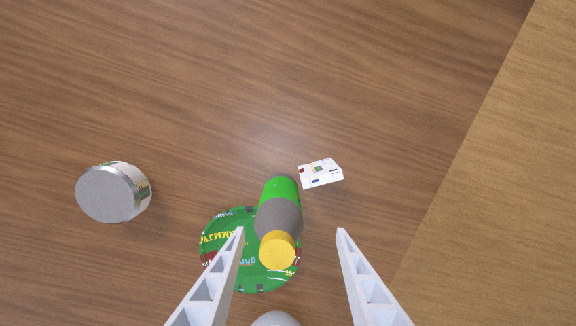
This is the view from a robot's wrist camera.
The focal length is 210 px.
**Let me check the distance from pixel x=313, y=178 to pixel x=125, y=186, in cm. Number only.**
24.5

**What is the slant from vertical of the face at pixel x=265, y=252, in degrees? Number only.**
90

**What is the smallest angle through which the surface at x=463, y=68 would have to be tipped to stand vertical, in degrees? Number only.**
90

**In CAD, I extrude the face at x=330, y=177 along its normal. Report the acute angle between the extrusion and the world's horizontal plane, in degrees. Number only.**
89

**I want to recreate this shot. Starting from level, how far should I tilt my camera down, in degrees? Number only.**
76

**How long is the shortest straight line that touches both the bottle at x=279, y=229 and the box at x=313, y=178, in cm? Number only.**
1.2

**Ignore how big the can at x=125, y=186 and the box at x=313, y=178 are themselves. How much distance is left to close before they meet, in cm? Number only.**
21.7

